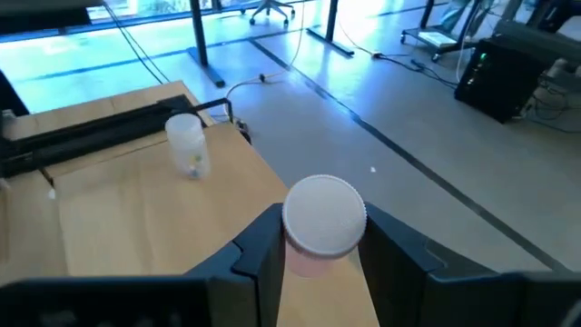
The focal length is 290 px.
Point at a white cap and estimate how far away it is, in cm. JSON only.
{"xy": [323, 207], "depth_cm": 9.1}
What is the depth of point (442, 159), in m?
1.77
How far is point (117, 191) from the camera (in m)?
0.28
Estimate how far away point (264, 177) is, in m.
0.31
